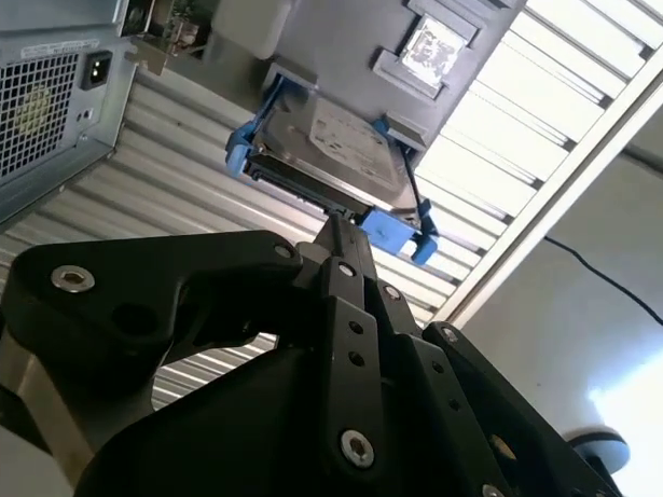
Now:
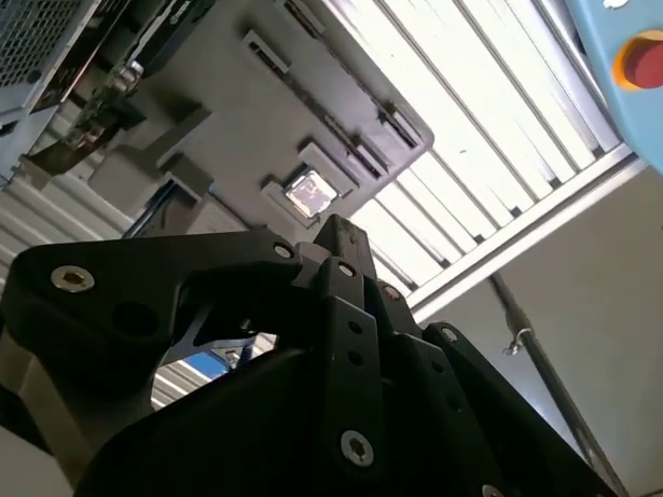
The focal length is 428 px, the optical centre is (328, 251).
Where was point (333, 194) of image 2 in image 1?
[458, 43]
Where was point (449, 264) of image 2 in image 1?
[609, 101]
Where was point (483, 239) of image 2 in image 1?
[650, 52]
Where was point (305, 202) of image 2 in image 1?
[427, 63]
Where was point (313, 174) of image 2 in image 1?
[429, 23]
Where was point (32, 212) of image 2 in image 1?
[141, 180]
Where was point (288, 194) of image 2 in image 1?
[405, 61]
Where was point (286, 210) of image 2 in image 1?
[405, 83]
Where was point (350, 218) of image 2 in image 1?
[479, 76]
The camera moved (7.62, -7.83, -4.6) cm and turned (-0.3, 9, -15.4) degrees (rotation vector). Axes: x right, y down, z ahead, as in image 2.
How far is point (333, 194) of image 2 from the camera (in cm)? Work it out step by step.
Same point in image 1: (458, 43)
Lens distortion: small
With the camera's turn undone = (458, 43) rotated by (0.3, -9, 15.4) degrees = (436, 81)
Shift in y = 81 − 194 = -113 px
Pixels from centre = 81 − 251 = -170 px
Depth = (focal length × move down − pixels from centre × move ahead) ÷ shift = (428 × (-7.83) − (-170) × (-4.6)) ÷ (-113) = (-3351.24 − 782) ÷ (-113) = -4133.24 ÷ (-113) = 36.6 cm
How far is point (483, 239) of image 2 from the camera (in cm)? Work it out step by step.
Same point in image 1: (650, 52)
Lens distortion: small
With the camera's turn undone = (650, 52) rotated by (0.3, -9, 15.4) degrees = (592, 145)
Shift in x = 592 − 483 = 109 px
Pixels from centre = 592 − 328 = 264 px
Depth = (focal length × move right − pixels from centre × move ahead) ÷ shift = (428 × 7.62 − 264 × (-4.6)) ÷ 109 = (3261.36 − (-1214.4)) ÷ 109 = 4475.76 ÷ 109 = 41.1 cm
